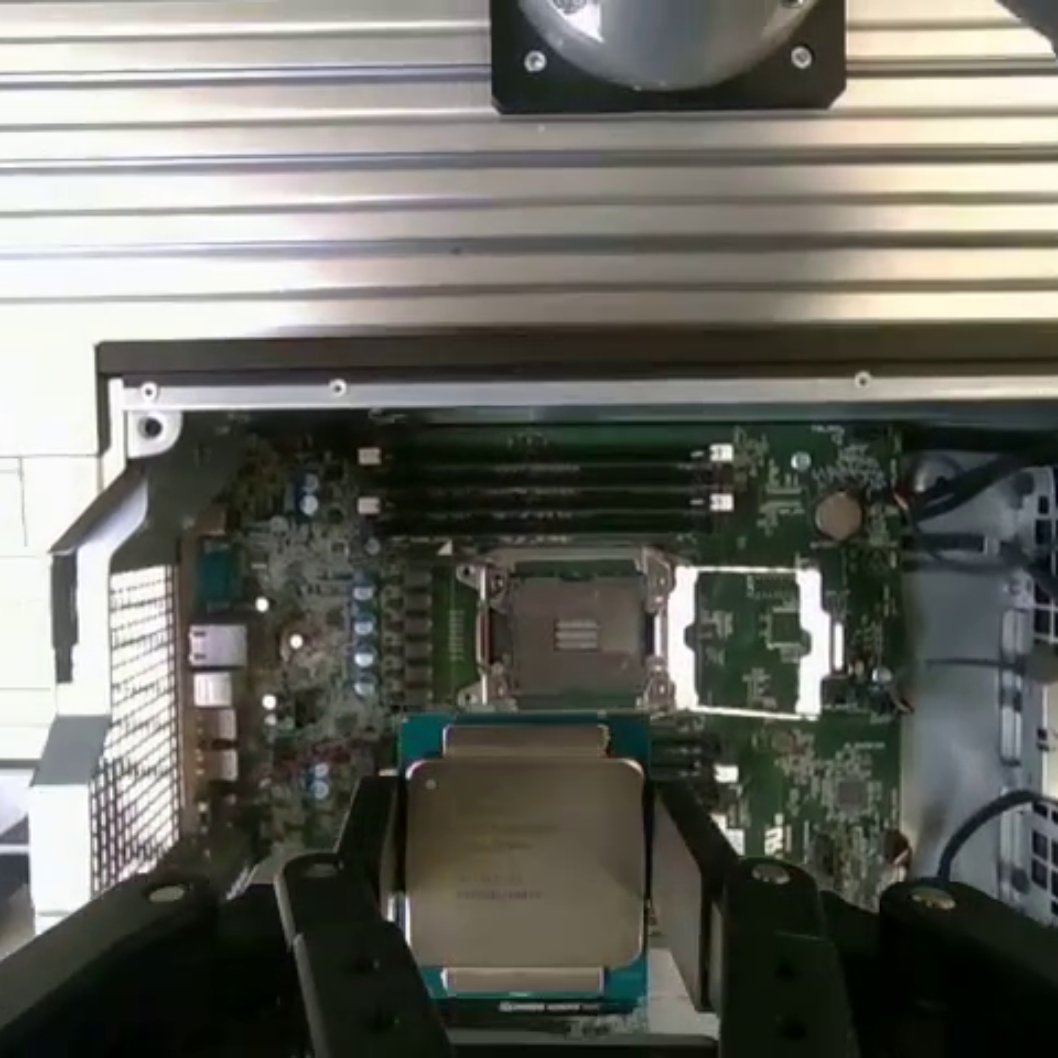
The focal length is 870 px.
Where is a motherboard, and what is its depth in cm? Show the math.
Location: (693, 574)
Edge pixels: (191, 653), (907, 664)
Apparent span = √((907 − 191)² + (664 − 653)²) = 716 px
Physical span ≈ 30.7 cm
Depth = focal length × physical span ÷ apparent span = 870 × 30.7 ÷ 716 = 37.3 cm
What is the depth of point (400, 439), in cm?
37.7
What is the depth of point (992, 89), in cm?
38.9
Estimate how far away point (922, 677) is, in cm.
39.4
